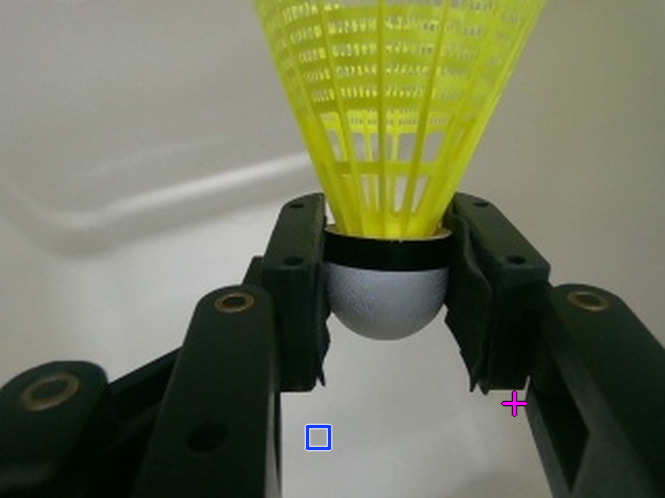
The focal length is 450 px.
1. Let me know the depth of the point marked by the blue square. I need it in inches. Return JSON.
{"value_in": 7.8}
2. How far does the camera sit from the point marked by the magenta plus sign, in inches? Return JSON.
{"value_in": 8.2}
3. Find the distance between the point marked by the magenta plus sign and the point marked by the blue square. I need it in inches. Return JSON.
{"value_in": 3.7}
